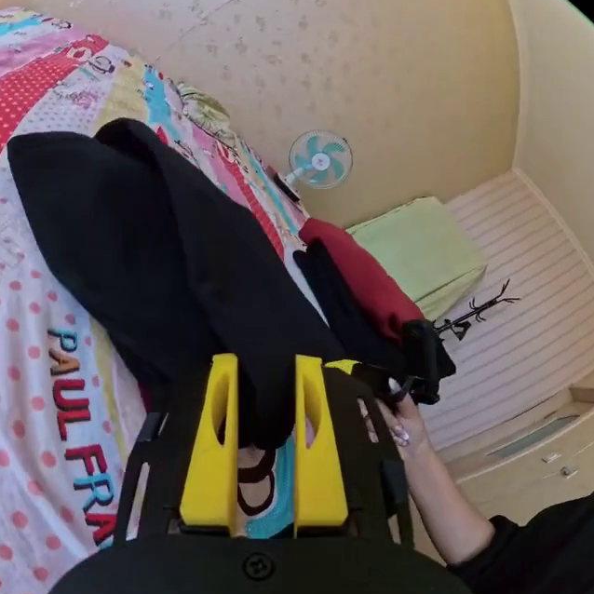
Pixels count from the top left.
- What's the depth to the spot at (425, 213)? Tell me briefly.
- Along the camera's viewing axis, the spot at (425, 213) is 231 centimeters out.
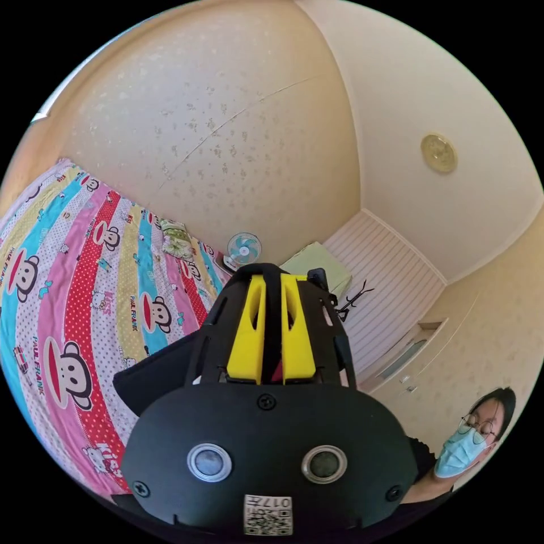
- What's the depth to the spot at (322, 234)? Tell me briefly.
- Along the camera's viewing axis, the spot at (322, 234) is 271 centimeters out.
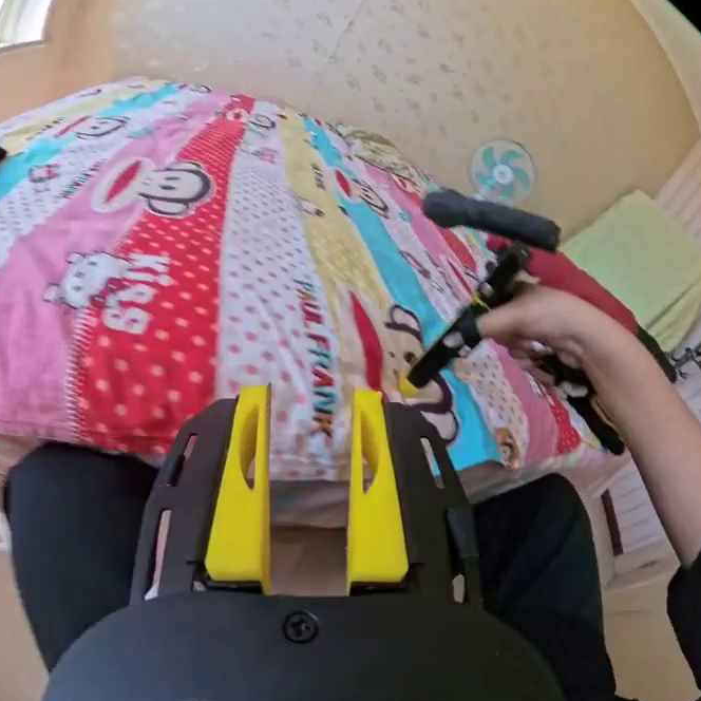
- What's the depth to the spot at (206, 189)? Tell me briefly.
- Along the camera's viewing axis, the spot at (206, 189) is 39 centimeters out.
